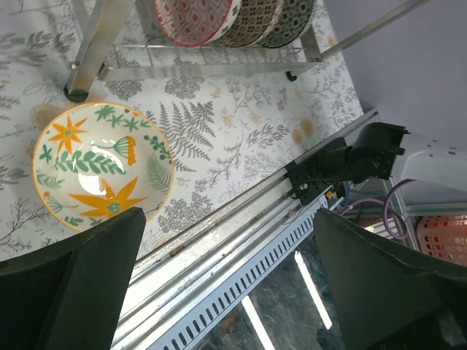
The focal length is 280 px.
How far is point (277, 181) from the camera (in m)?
0.481
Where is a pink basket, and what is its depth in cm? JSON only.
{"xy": [441, 233], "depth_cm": 72.9}
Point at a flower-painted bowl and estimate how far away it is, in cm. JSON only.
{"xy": [103, 160], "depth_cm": 29.6}
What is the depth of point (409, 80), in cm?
65.8
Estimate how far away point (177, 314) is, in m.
0.343
